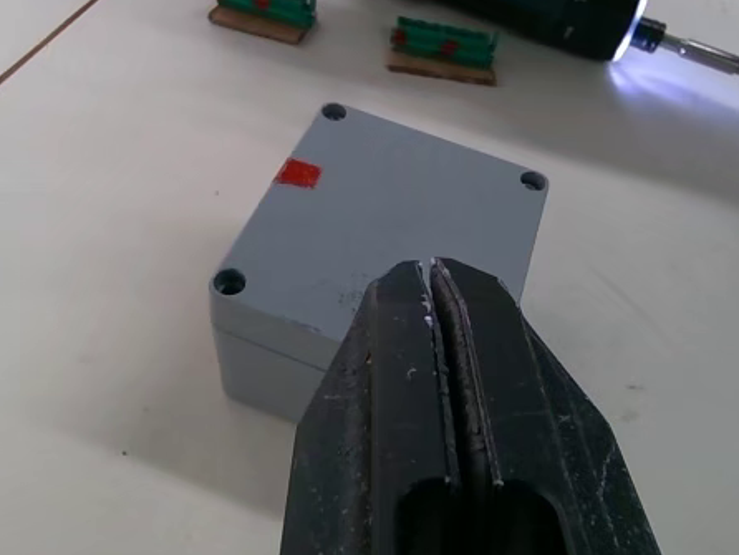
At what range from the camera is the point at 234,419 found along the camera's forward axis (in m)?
0.193

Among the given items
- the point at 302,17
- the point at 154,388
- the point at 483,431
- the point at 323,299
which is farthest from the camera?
the point at 302,17

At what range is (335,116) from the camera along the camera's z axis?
0.636 ft

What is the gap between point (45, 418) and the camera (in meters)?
0.187

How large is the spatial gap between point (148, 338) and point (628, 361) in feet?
0.517

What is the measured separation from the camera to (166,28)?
29.3 centimetres

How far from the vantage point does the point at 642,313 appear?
0.771ft

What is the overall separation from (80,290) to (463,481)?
0.180 m

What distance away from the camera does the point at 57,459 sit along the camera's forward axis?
181mm

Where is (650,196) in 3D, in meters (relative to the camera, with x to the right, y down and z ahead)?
(0.118, -0.034, 0.273)

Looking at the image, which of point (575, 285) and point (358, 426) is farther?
point (575, 285)

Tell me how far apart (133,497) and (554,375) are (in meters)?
0.145

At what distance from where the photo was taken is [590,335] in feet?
0.744

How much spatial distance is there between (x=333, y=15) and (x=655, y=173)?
0.168 meters

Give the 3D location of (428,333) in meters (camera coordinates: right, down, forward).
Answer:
(0.006, 0.006, 0.074)

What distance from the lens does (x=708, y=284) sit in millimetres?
249

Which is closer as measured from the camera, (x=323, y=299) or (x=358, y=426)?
(x=358, y=426)

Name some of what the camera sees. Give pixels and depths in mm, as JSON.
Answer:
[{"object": "flat grey lid", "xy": [396, 206], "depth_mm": 174}]
